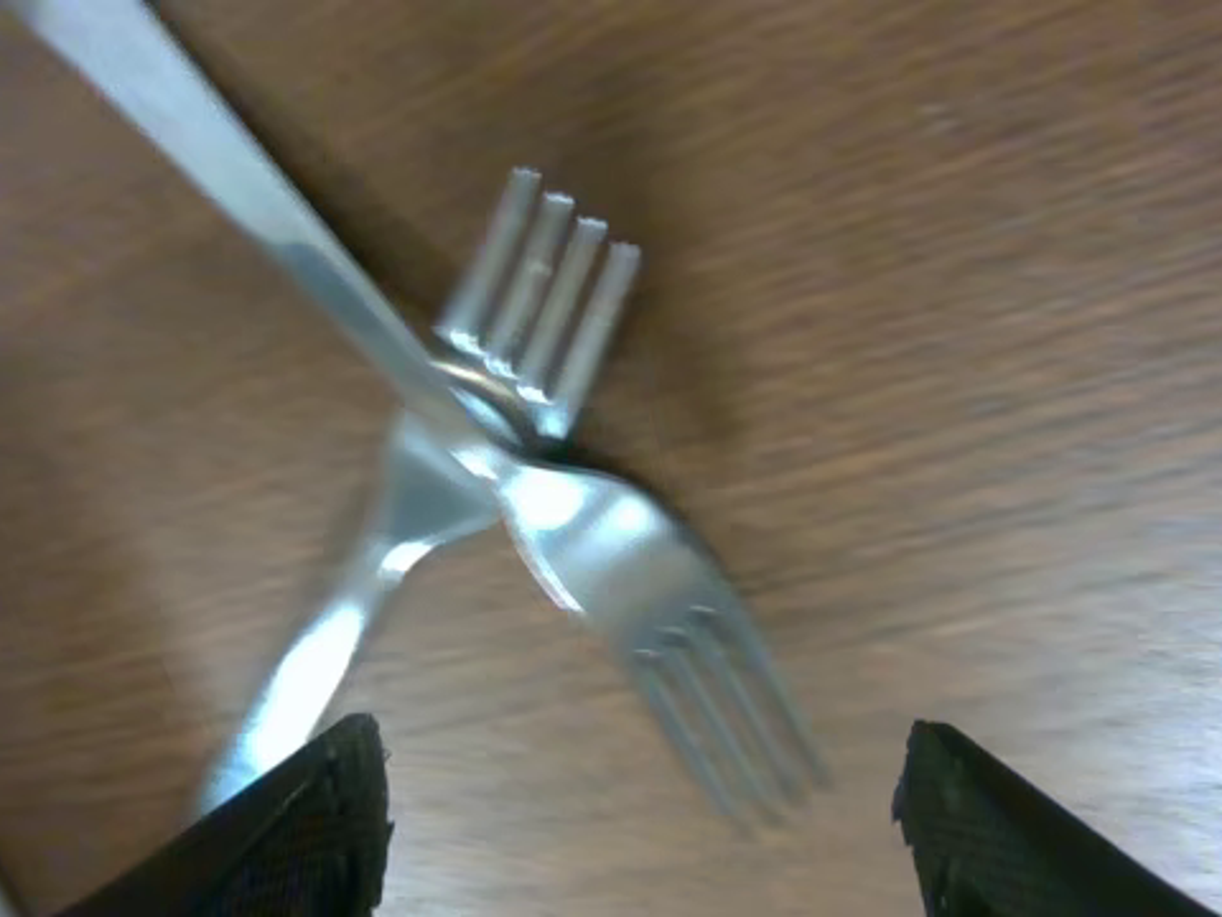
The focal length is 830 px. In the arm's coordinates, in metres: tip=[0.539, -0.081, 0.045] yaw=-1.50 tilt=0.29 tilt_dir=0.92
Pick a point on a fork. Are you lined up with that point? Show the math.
Fork: pixel (528, 368)
Spot straight below the gripper: (706, 591)
Gap right in the picture ≈ -0.030 m
Gap up in the picture ≈ 0.037 m
Picture right, in the arm's axes = (cos(yaw), sin(yaw)) = (cos(-1.50), sin(-1.50)) = (0.071, -0.997)
Picture up, in the arm's axes = (-sin(yaw), cos(yaw)) = (0.997, 0.071)
Move = gap right × picture right + gap up × picture up = -0.030 × (0.071, -0.997) + 0.037 × (0.997, 0.071) = (0.035, 0.033) m
Goal = tip + move = (0.539, -0.081) + (0.035, 0.033) = (0.574, -0.048) m
Length of the move = √(0.035² + 0.033²) = 0.048 m
Lined up (within 0.02 m)? 0.048 ≥ 0.02, so no
